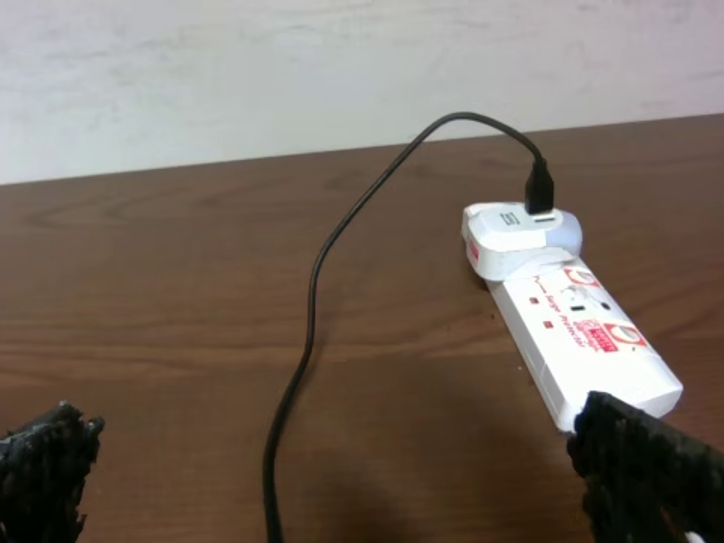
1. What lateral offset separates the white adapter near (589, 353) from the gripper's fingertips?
That's 147 mm right.
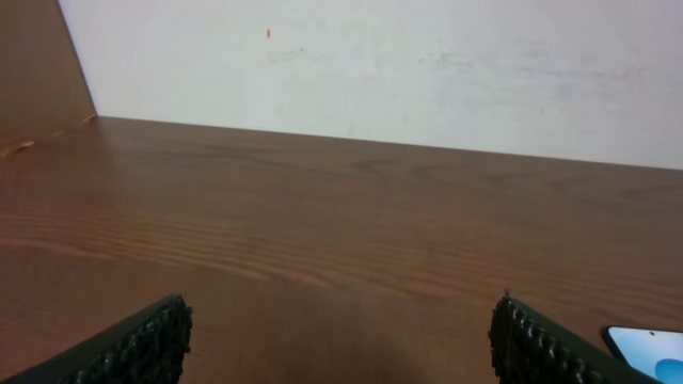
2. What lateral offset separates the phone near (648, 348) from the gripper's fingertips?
That's 239 mm right.
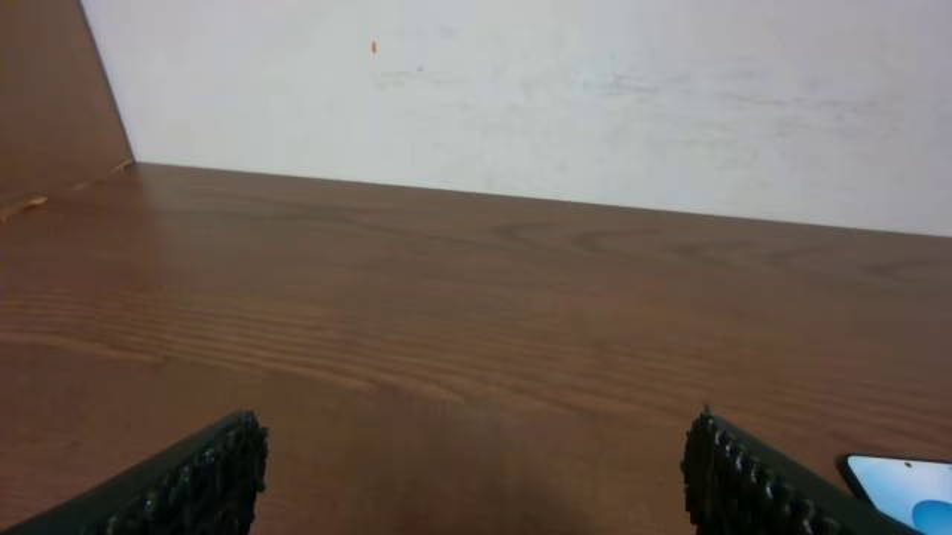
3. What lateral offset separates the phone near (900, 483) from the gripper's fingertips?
That's 239 mm right.
